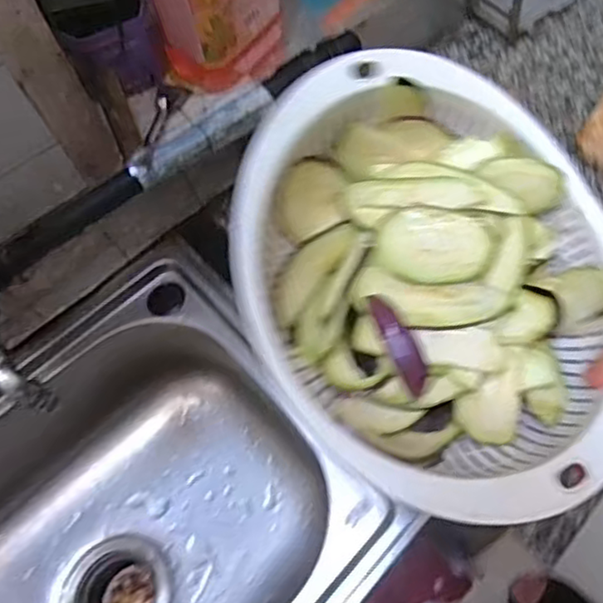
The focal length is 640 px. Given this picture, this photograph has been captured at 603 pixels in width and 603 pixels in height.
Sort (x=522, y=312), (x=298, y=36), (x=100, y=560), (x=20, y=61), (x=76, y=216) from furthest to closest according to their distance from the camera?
(x=100, y=560)
(x=298, y=36)
(x=76, y=216)
(x=20, y=61)
(x=522, y=312)

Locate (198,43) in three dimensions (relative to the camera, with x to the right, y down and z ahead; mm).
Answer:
(-92, -231, 569)

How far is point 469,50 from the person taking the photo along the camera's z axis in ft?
2.522

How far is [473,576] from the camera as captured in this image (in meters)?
1.179

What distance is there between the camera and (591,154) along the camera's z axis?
2.202 ft

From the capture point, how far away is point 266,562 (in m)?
0.757

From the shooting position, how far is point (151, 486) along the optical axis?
802 millimetres

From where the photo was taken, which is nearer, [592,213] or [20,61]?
[592,213]

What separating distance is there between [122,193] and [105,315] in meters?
0.153

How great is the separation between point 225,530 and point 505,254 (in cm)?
50.4

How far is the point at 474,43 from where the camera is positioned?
0.771m

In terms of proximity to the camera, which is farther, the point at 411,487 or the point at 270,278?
the point at 270,278

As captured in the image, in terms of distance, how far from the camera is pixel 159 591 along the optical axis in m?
0.770

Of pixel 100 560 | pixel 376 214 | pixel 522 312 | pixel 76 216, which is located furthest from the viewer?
pixel 100 560

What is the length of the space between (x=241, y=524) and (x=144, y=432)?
0.150 metres

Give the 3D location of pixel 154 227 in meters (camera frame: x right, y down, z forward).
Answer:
(-0.144, -0.081, 0.697)

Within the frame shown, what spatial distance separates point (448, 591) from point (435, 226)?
960mm

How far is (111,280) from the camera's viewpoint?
27.63 inches

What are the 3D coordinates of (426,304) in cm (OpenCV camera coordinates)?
(7.4, 0.1, 37.8)

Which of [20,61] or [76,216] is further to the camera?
[76,216]

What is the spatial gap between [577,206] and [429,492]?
0.202m

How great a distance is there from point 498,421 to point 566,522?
225 millimetres

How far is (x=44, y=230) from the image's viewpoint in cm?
57.5
